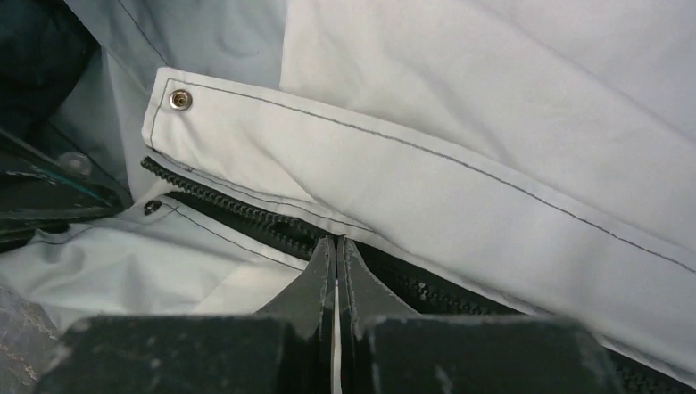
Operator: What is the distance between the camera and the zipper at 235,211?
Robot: approximately 18.2 centimeters
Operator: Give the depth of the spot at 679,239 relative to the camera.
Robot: approximately 14.2 centimeters
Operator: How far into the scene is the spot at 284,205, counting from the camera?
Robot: approximately 17.8 centimeters
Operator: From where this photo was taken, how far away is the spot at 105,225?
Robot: approximately 19.7 centimeters
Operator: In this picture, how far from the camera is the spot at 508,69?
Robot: approximately 15.7 centimeters
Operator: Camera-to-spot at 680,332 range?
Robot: approximately 13.4 centimeters
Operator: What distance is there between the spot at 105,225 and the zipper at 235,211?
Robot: approximately 7.4 centimeters
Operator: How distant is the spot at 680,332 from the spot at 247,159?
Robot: approximately 18.4 centimeters
